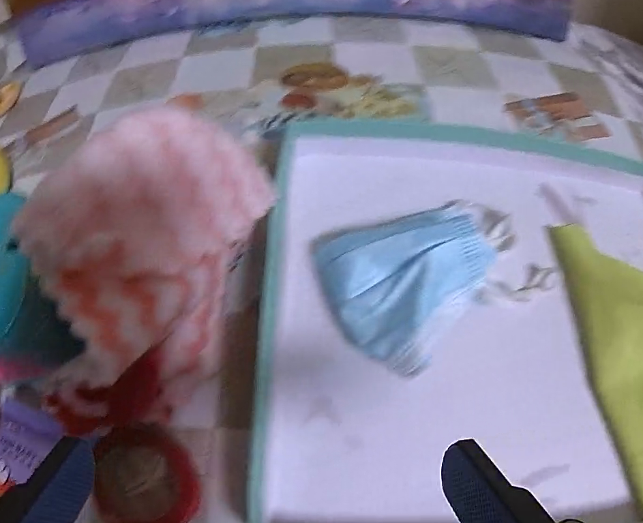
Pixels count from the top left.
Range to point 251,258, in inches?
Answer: 9.2 in
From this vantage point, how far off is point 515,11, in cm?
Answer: 33.9 cm
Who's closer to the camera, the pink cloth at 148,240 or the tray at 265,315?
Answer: The pink cloth
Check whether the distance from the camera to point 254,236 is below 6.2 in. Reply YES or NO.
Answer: NO
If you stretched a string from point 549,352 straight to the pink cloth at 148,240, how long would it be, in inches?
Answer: 8.1 in
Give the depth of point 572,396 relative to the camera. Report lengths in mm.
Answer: 190 mm
